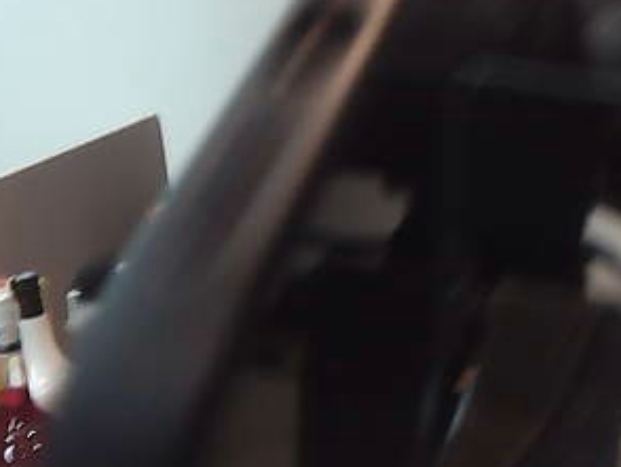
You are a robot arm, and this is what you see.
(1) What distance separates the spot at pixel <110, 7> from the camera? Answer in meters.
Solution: 2.174 meters
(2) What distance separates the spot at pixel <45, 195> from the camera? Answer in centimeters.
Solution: 142.5 centimeters
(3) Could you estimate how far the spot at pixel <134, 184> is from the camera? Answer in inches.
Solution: 69.7 inches
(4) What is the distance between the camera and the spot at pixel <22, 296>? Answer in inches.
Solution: 39.8 inches
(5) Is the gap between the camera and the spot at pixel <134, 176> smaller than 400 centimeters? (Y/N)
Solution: Y
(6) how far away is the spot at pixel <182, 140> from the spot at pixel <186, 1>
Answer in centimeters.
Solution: 31.5 centimeters
